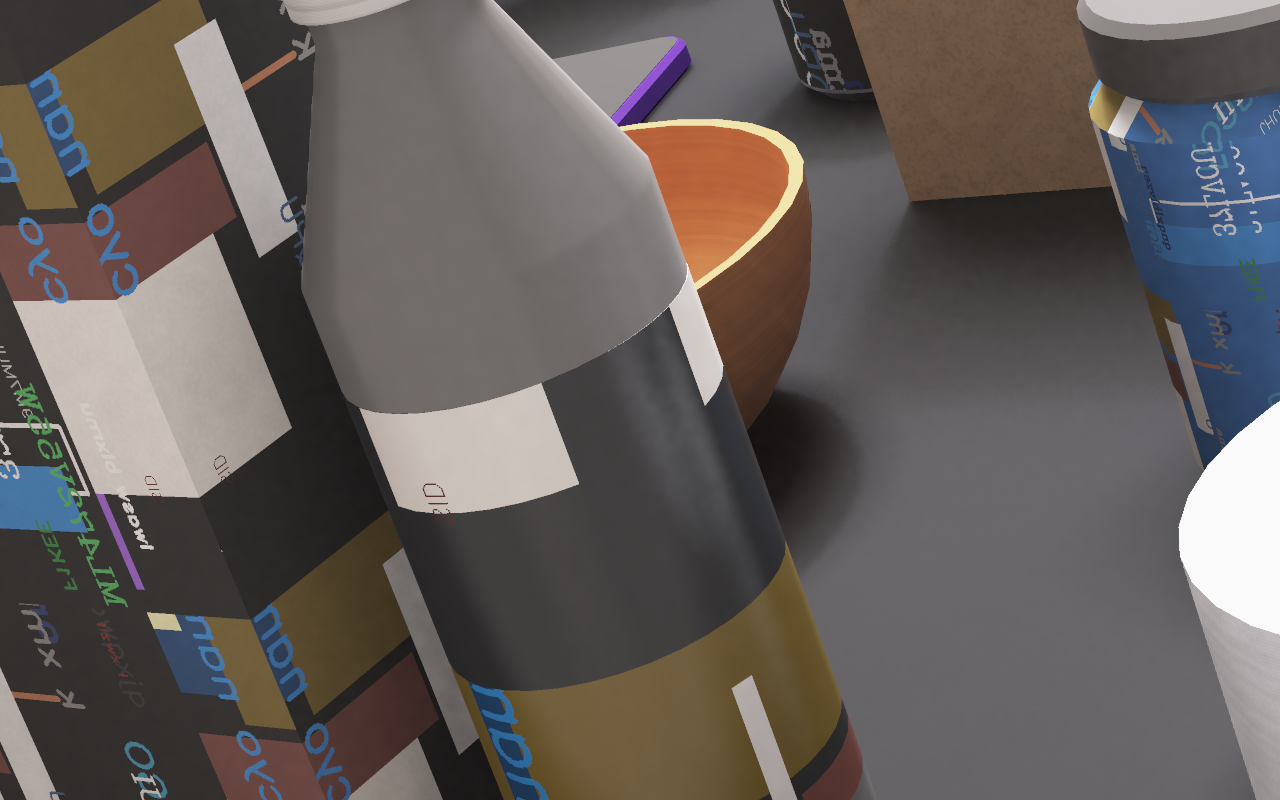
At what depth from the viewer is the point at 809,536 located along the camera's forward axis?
738 millimetres

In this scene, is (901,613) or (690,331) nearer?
(690,331)

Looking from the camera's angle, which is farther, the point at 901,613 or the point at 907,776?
the point at 901,613

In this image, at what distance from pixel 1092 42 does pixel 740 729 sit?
0.483ft

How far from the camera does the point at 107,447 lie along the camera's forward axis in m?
0.598

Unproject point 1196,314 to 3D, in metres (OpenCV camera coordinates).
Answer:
(0.097, -0.015, 0.664)

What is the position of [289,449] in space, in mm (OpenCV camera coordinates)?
(-55, 8, 604)

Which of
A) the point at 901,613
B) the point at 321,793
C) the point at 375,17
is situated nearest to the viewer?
the point at 375,17

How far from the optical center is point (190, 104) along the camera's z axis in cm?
58.8

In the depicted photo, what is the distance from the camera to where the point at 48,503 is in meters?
0.616

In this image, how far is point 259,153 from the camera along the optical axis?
1.963ft

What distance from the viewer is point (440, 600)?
589 millimetres

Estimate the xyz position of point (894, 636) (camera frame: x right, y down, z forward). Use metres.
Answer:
(0.046, 0.043, 0.688)

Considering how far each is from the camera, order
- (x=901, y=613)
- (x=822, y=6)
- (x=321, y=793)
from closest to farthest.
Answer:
(x=321, y=793) → (x=901, y=613) → (x=822, y=6)

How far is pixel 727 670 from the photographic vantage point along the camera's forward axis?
0.585 meters

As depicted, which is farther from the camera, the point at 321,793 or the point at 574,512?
the point at 321,793

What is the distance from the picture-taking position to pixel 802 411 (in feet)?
2.609

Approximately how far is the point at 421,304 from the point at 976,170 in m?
0.333

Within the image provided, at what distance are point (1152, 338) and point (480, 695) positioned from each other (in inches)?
8.85

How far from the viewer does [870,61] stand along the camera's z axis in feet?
2.860

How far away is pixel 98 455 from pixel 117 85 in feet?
0.202

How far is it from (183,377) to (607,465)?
6.9 centimetres
